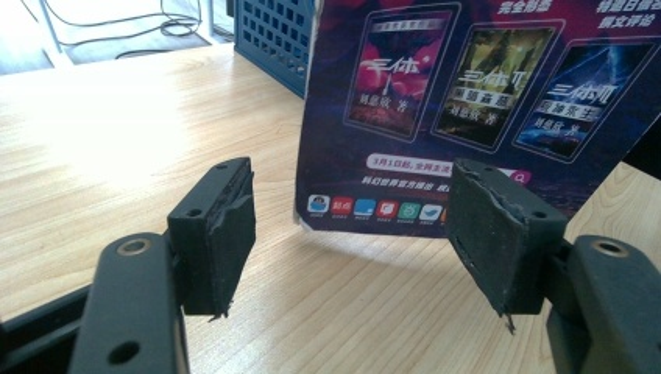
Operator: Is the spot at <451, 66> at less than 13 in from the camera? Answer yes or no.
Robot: Yes
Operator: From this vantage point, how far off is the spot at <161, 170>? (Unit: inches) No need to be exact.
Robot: Around 11 in
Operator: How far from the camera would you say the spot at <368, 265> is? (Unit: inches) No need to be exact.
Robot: Around 10 in
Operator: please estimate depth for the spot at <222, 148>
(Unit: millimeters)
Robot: Around 310 mm
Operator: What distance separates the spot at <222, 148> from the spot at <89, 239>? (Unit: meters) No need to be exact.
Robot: Around 0.13 m
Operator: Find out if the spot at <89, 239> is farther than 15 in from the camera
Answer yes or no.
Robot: No
